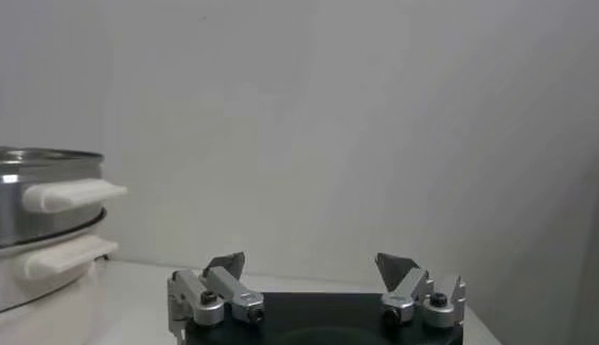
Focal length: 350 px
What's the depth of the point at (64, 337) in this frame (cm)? Maybe 35.2 cm.
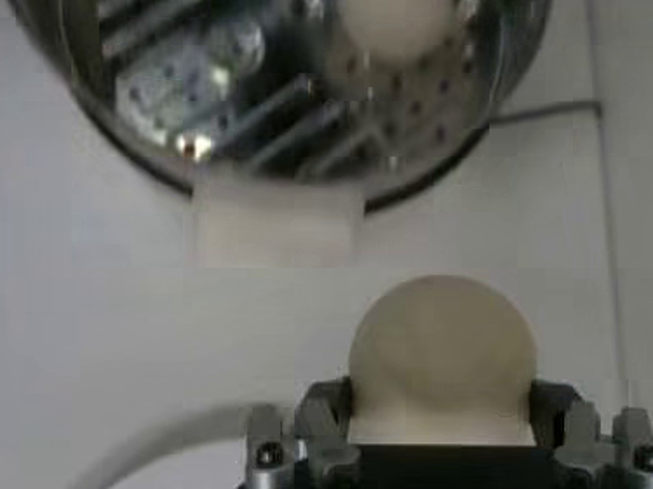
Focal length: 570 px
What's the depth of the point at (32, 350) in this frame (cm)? Maybe 46.9 cm.
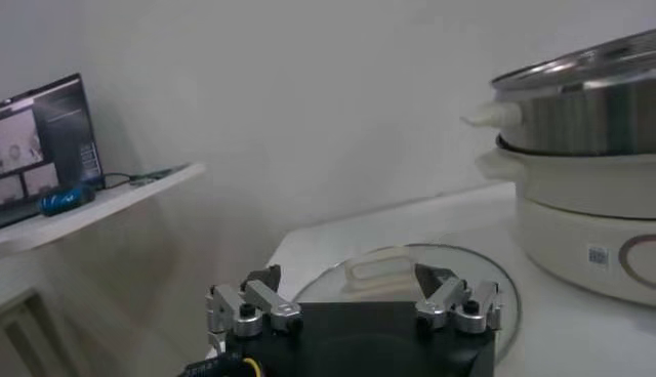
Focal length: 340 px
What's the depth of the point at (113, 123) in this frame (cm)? Maybe 79.7 cm.
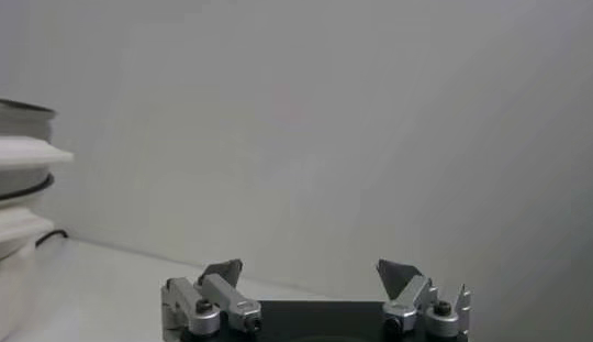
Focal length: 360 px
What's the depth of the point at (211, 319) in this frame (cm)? Maybe 14.1 cm.
